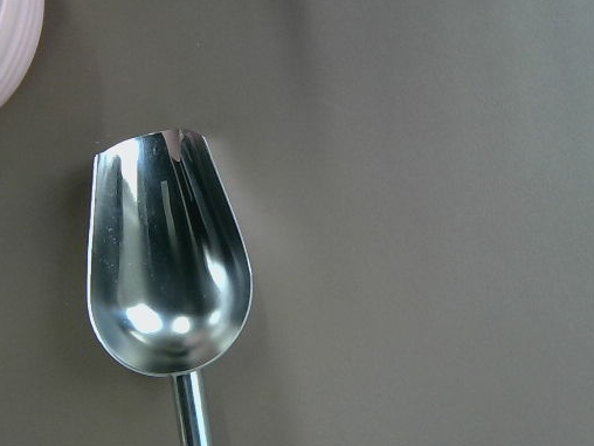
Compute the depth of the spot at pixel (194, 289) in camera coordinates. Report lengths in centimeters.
About 31.9 centimeters from the camera.

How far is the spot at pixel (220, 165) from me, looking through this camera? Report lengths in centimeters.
It's roughly 34.1 centimeters from the lens.

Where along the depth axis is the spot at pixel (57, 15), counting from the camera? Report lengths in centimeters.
34.3 centimeters.

